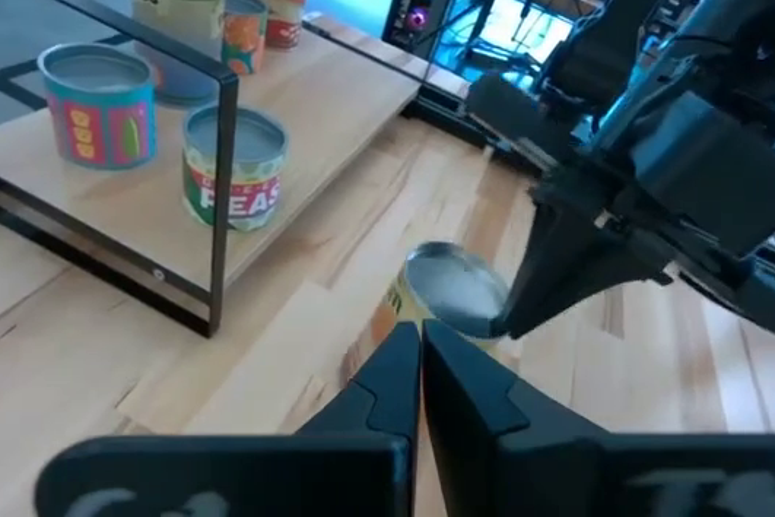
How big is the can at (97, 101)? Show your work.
Real span: about 8.4 cm
Edges: (93, 44), (102, 169)
Span in pixels = sqrt((102 - 93)^2 + (169 - 44)^2) = 125 px
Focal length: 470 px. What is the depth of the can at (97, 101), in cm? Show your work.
Depth = focal length * real span / span in pixels = 470 * 8.4 / 125 = 31.6 cm
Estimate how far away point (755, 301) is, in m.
0.22
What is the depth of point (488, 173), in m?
0.56
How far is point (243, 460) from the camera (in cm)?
3.5
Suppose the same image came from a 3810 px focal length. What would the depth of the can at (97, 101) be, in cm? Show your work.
Depth = focal length * real span / span in pixels = 3810 * 8.4 / 125 = 256.0 cm
